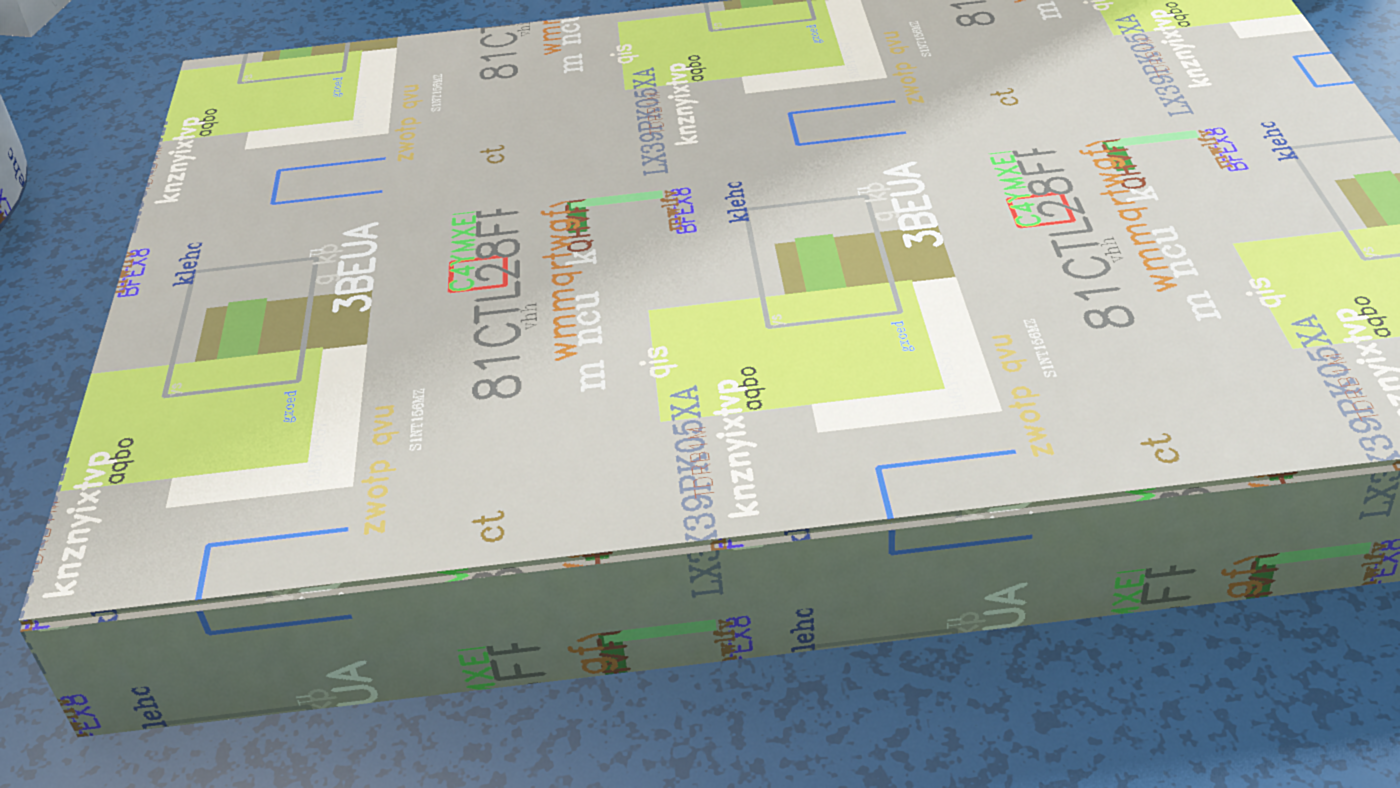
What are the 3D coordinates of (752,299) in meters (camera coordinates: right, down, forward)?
(0.008, -0.014, 0.234)

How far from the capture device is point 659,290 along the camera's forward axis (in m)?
0.237

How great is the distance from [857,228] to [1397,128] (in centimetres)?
11.6

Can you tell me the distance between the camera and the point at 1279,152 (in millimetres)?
252

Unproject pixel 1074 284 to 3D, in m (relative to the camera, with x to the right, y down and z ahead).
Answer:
(0.054, -0.016, 0.231)

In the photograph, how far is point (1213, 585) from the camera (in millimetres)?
212

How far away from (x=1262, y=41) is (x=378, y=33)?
7.12 inches

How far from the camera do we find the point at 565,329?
23.2cm

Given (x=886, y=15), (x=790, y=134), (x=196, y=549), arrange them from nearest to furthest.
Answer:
(x=196, y=549) < (x=790, y=134) < (x=886, y=15)

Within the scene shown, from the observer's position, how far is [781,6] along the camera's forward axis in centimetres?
29.8

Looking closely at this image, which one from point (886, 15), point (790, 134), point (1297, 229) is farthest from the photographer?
point (886, 15)

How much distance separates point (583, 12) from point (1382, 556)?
0.676 ft

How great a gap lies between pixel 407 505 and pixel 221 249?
6.9 cm

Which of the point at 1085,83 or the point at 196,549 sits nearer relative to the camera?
the point at 196,549

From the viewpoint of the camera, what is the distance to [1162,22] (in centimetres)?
28.4

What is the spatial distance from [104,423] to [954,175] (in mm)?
132

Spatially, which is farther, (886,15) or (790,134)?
(886,15)

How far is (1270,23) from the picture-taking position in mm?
281

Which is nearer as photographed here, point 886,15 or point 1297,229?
point 1297,229

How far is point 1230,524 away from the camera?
0.672 ft

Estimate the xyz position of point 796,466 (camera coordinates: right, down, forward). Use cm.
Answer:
(1.2, 0.9, 20.8)

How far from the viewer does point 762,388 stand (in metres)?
0.220

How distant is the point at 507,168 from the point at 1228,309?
0.115 meters
